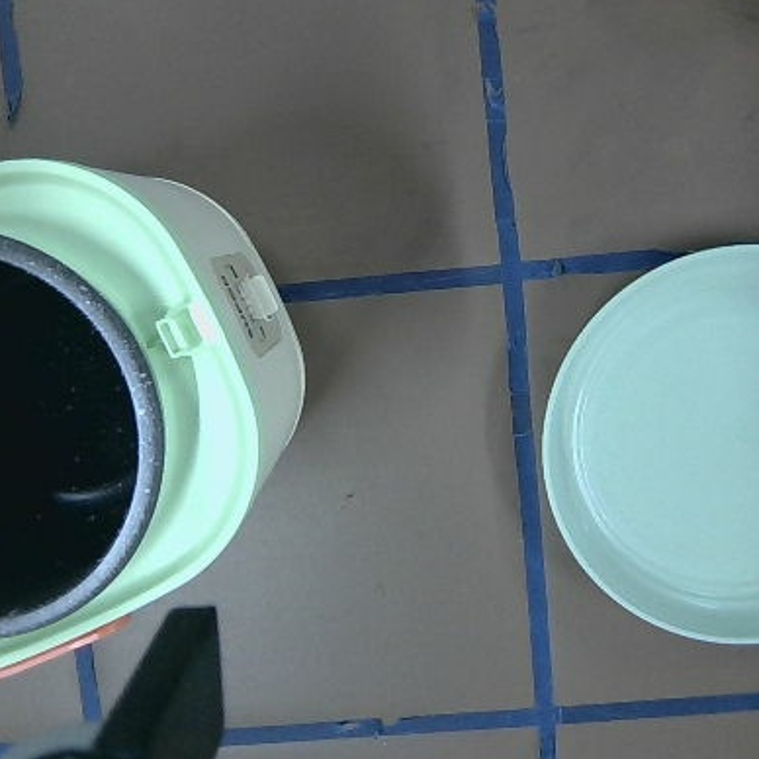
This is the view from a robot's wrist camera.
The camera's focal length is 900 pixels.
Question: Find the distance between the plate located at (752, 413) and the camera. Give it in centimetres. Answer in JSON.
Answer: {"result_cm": 45.9}

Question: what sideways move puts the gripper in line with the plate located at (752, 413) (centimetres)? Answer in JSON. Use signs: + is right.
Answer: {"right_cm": 15.4}

